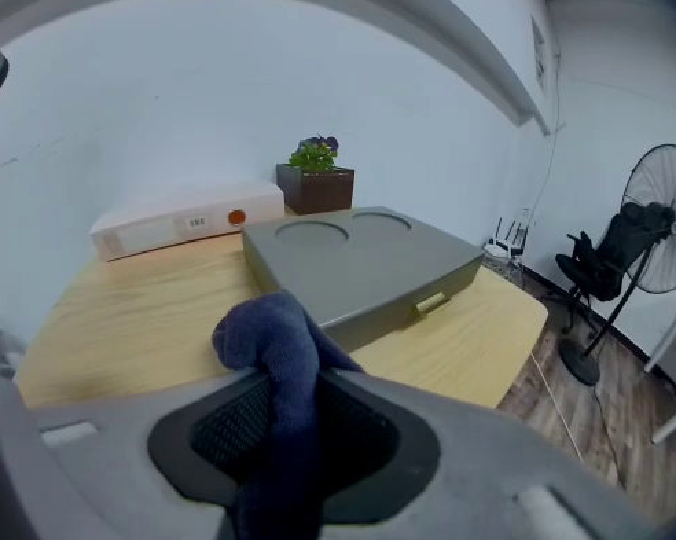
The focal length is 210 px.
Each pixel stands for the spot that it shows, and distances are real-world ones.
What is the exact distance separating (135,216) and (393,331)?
37.9cm

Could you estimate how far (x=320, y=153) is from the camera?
1.327ft

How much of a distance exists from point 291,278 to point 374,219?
18.7 cm

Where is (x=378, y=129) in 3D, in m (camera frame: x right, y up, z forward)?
(0.152, 0.471, 0.635)

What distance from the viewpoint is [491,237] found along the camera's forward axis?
5.416 feet

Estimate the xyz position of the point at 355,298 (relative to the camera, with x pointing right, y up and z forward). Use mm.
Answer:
(12, -20, 144)

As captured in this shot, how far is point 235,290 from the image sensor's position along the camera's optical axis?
0.673ft

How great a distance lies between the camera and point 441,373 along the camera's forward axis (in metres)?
0.152

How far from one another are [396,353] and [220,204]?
30.8cm

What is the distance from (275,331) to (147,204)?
1.222 ft

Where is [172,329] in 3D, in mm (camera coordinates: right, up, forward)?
(-147, -55, 147)

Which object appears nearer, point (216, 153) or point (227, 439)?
point (227, 439)

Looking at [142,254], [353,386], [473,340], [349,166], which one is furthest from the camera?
[349,166]

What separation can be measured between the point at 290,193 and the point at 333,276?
1.194 feet

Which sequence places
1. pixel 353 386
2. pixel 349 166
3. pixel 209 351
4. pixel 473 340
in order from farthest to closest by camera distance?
pixel 349 166 > pixel 473 340 > pixel 209 351 > pixel 353 386

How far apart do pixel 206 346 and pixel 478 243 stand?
1878 millimetres

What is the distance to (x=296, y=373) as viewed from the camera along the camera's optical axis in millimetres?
93

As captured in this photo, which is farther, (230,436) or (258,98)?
(258,98)

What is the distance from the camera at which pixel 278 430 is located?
0.087 metres

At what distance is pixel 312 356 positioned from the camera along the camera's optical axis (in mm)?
98

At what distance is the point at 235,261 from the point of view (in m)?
0.252

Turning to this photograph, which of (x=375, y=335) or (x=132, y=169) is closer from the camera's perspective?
(x=375, y=335)

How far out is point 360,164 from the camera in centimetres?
66.2
